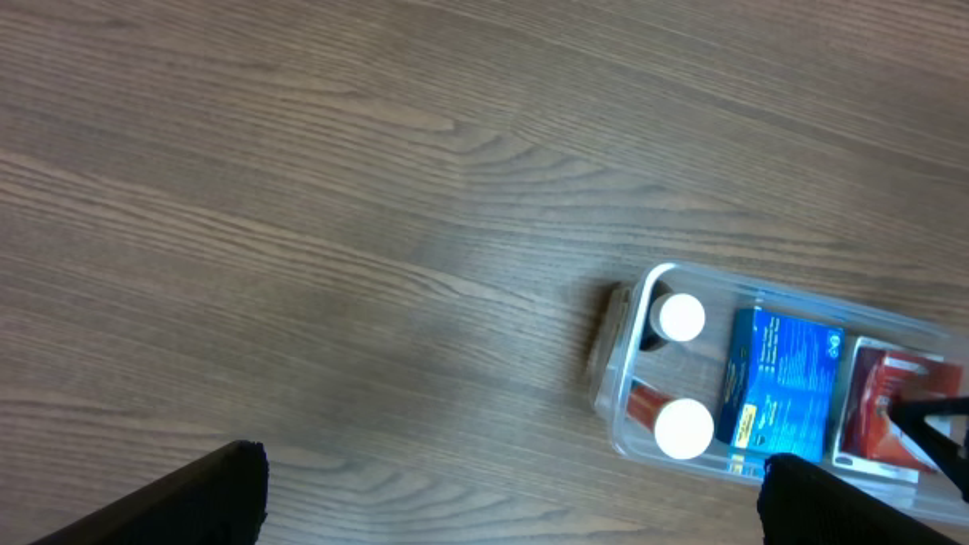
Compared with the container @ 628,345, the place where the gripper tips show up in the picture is lower.
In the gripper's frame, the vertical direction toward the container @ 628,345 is down.
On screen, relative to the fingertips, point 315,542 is lower.
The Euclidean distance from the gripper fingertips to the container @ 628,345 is 0.247m.
